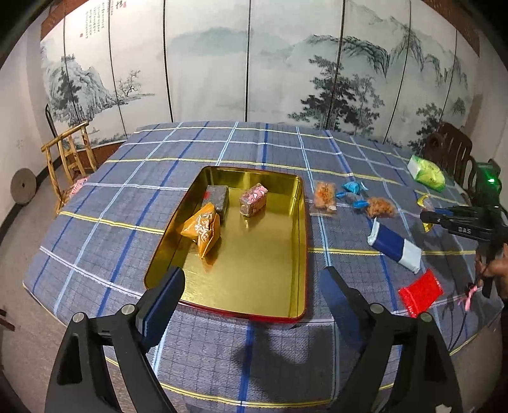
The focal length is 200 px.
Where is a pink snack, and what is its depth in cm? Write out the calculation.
Location: (253, 199)
Edge pixels: (240, 211), (267, 189)
Span in the image = sqrt((267 - 240)^2 + (211 - 189)^2) = 35 px
Physical span: about 5.6 cm
Distance = focal length * physical span / span in the image = 200 * 5.6 / 35 = 32.0 cm
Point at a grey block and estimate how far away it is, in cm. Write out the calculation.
Location: (217, 198)
Edge pixels: (203, 198), (228, 203)
Span in the image = sqrt((228 - 203)^2 + (203 - 198)^2) = 25 px
Physical span: about 4.1 cm
Distance = focal length * physical span / span in the image = 200 * 4.1 / 25 = 32.8 cm
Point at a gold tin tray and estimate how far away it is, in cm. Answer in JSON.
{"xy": [254, 286], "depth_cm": 24.0}
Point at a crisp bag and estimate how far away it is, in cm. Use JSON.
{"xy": [381, 206], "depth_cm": 32.5}
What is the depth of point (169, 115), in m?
1.092
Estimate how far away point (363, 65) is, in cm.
73.2
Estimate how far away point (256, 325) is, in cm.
20.4
